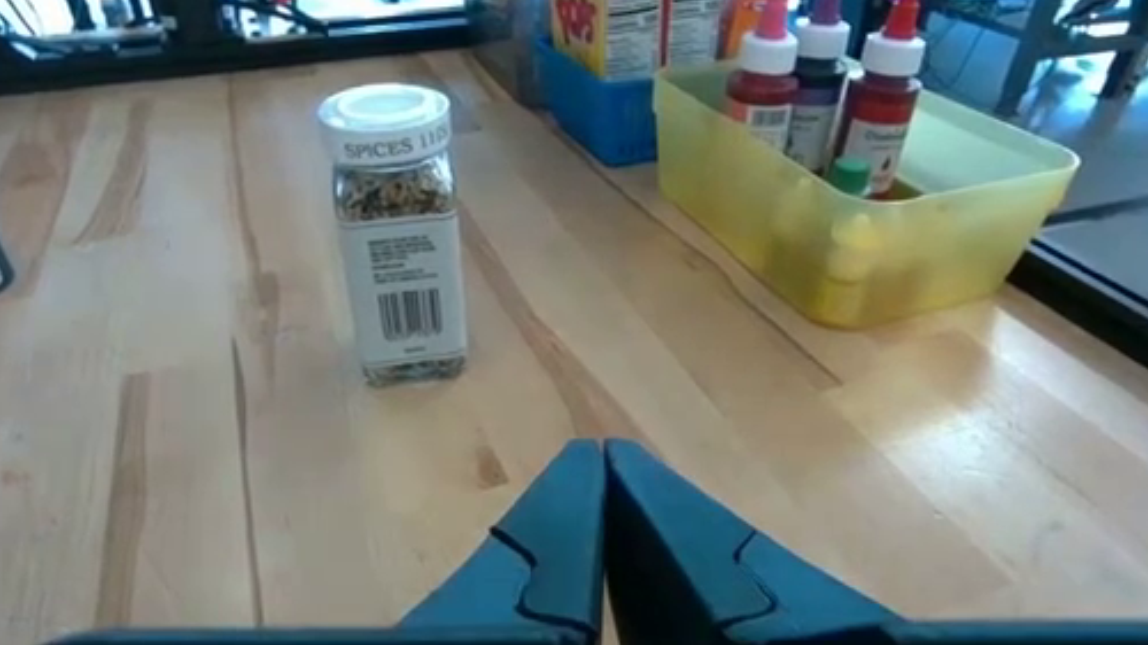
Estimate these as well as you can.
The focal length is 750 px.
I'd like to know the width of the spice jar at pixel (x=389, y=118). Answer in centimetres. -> 4.1 centimetres.
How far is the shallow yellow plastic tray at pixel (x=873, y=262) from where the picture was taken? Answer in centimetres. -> 31.0 centimetres.
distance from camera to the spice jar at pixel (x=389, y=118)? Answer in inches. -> 9.6 inches.
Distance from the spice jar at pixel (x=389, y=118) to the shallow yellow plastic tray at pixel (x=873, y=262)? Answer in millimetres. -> 202 millimetres.
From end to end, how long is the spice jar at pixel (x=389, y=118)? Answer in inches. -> 4.3 inches.
